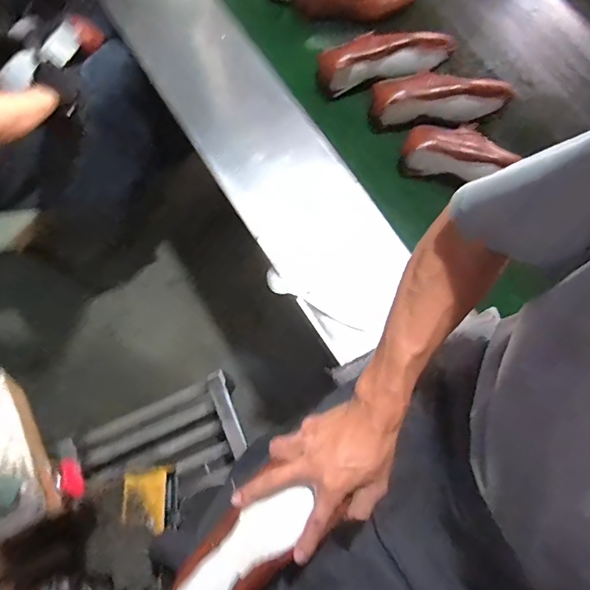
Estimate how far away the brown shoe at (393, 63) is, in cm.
85.6
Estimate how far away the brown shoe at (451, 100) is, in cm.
84.5
